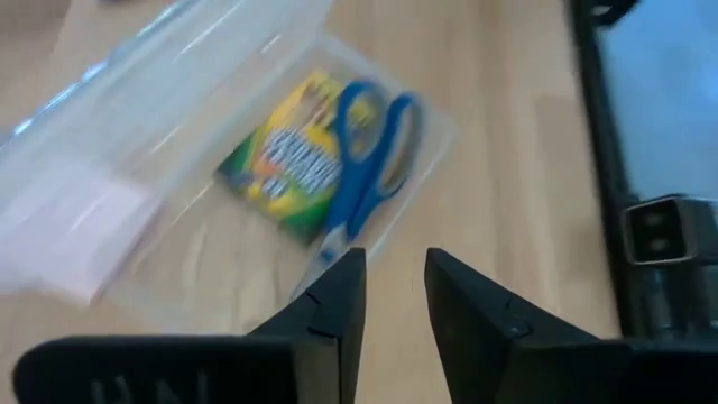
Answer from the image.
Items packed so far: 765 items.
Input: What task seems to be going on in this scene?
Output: Packing or unpacking school supplies
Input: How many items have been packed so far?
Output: So far, 765 items have been packed.
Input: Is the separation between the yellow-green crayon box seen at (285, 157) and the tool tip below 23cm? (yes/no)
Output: Yes.
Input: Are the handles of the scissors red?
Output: No, they're blue.
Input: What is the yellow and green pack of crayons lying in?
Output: An open clear plastic box
